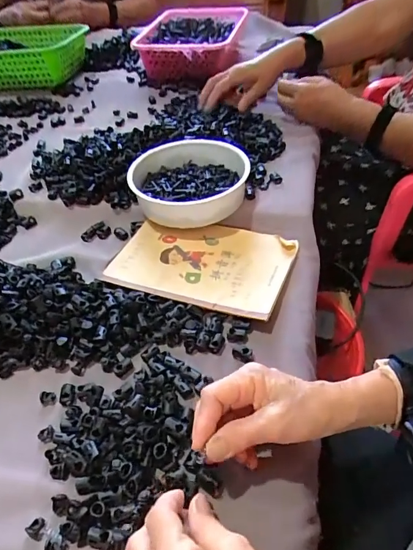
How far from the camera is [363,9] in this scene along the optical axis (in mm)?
799

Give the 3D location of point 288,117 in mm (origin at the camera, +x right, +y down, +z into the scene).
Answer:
(148, -281, 754)

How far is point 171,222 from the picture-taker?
535 millimetres

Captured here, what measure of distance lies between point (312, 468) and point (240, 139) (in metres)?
0.517

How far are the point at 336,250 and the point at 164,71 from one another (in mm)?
545

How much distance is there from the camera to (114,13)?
1.370 metres

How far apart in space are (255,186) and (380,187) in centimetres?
30.3

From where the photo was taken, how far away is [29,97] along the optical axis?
875 mm

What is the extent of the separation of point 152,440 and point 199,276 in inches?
8.21

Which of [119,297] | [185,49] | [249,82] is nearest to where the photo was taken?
[119,297]

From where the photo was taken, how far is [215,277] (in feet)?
1.559

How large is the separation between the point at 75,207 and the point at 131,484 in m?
0.413

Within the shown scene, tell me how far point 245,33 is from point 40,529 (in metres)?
1.192

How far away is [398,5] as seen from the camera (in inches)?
32.58

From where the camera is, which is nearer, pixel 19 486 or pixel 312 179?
pixel 19 486

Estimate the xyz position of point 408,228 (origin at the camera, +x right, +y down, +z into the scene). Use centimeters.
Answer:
(36.3, -8.0, 73.3)

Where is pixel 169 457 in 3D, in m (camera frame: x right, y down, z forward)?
(-0.032, 0.155, 0.326)

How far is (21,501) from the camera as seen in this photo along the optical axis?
310mm

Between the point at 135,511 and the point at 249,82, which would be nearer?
the point at 135,511

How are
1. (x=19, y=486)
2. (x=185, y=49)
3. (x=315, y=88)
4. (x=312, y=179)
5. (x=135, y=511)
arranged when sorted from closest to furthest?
(x=135, y=511) < (x=19, y=486) < (x=312, y=179) < (x=315, y=88) < (x=185, y=49)

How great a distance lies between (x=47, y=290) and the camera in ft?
1.488

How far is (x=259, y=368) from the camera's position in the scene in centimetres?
31.1

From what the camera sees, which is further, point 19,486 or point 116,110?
point 116,110
